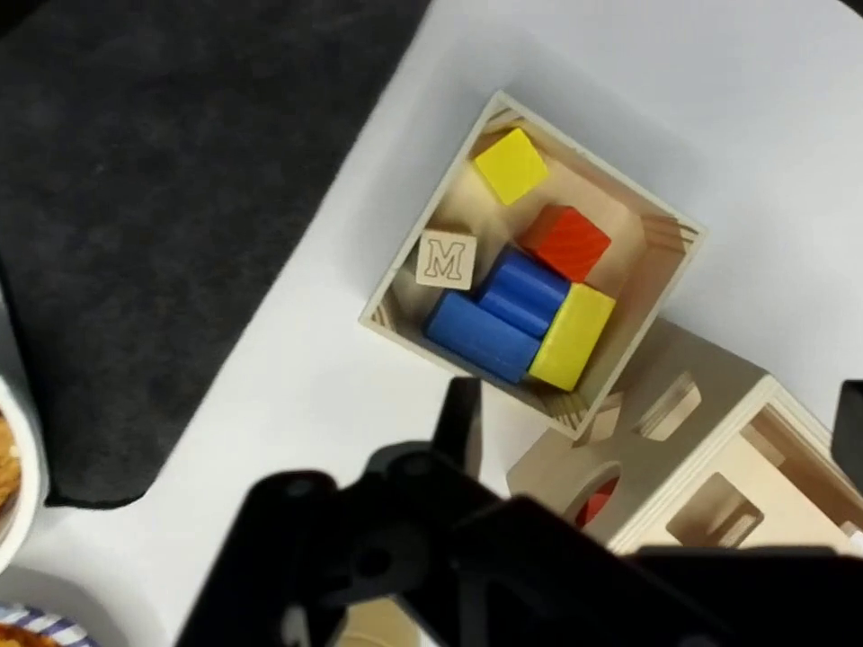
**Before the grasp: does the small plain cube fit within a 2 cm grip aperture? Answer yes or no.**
no

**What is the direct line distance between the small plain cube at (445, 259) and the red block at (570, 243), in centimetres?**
6.9

